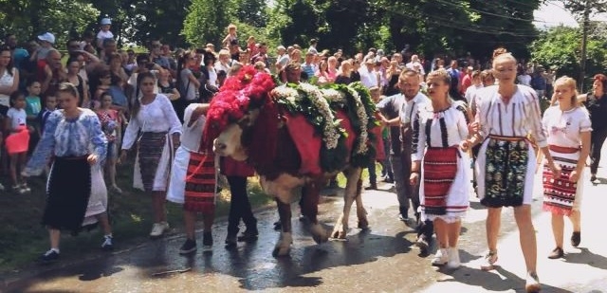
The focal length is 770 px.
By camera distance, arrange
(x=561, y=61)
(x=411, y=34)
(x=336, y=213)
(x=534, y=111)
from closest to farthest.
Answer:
(x=534, y=111) < (x=336, y=213) < (x=411, y=34) < (x=561, y=61)

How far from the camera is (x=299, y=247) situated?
8.53 meters

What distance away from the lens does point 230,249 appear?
332 inches

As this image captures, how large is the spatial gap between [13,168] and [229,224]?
3.42 metres

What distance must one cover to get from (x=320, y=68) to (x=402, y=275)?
10121 mm

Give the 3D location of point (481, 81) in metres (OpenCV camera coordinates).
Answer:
(2.99, -1.10, 12.88)

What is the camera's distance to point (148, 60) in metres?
13.6

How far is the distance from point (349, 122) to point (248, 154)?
5.02 feet

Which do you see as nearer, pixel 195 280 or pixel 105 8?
pixel 195 280

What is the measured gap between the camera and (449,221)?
283 inches

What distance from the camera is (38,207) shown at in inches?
386

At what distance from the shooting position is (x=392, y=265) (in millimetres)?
7664

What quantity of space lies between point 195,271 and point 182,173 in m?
1.29

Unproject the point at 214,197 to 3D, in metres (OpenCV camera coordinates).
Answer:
(-0.97, 0.56, 8.35)

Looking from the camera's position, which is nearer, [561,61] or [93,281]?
[93,281]

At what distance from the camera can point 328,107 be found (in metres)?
8.10

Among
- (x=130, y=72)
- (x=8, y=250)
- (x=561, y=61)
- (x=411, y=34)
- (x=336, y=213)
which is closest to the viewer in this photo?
(x=8, y=250)

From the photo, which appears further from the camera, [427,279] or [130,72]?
[130,72]

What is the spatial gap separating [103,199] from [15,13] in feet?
10.5

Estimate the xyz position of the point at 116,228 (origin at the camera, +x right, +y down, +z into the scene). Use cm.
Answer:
(-229, 100, 936)

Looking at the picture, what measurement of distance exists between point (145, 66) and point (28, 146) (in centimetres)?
290

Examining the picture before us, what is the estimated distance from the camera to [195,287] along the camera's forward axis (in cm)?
699

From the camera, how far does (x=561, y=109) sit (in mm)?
7898
